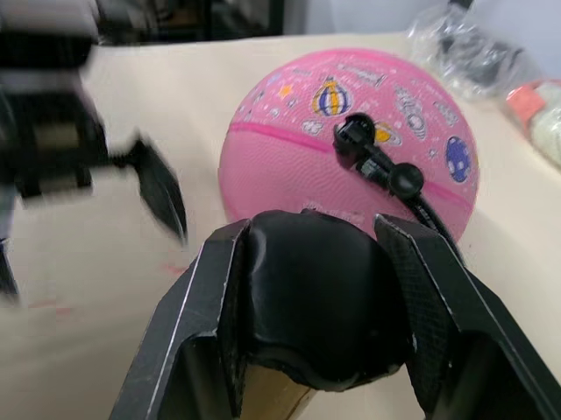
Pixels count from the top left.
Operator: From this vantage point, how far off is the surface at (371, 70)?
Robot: Roughly 203 mm.
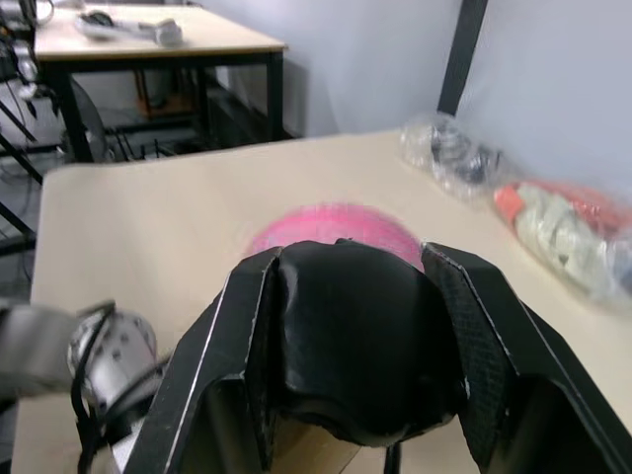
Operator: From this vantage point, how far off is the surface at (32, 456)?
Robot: Roughly 299 mm.
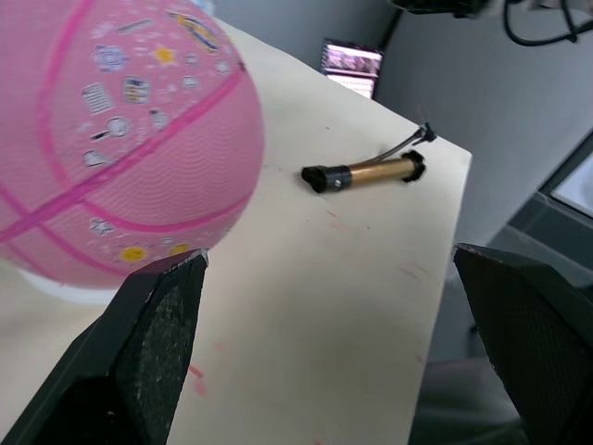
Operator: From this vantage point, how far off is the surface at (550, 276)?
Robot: Roughly 71 mm.
